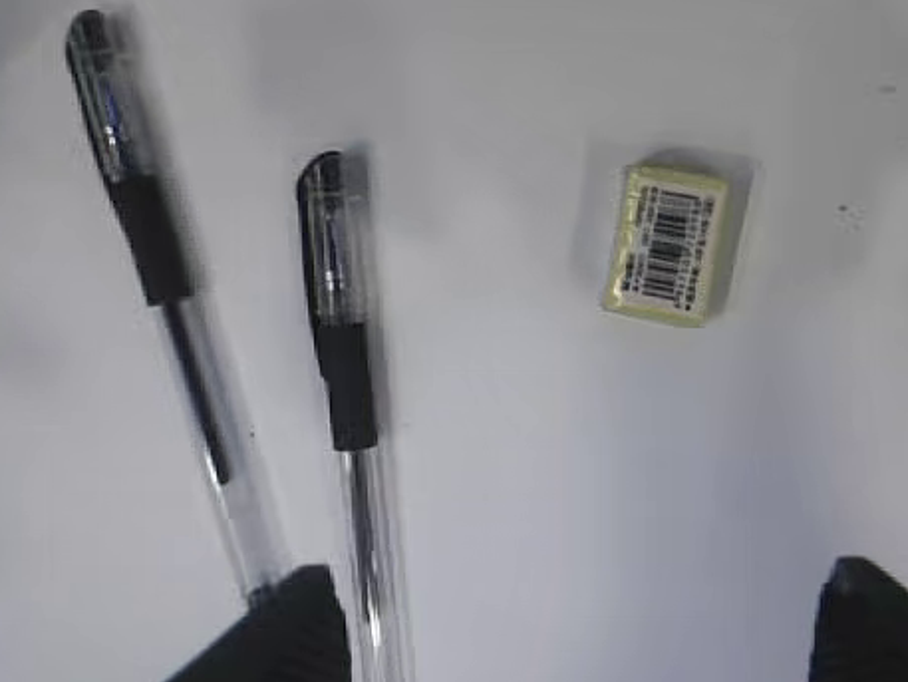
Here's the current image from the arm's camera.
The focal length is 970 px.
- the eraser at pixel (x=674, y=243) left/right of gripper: right
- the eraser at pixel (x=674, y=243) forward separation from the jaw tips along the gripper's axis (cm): 9.6
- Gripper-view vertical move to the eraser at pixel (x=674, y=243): up
